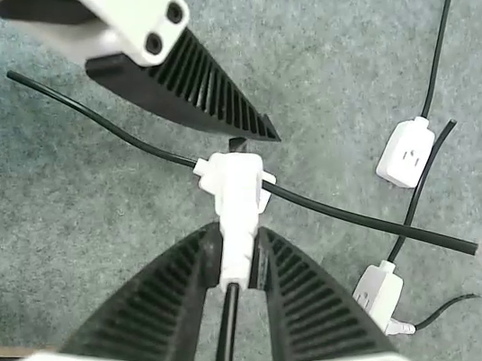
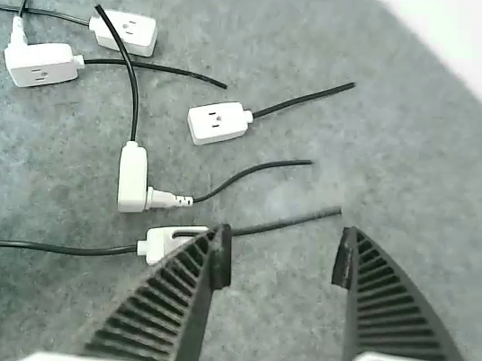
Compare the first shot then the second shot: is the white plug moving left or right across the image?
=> Left
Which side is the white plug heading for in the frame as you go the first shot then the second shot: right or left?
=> Left
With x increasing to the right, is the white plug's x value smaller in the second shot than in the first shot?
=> Yes
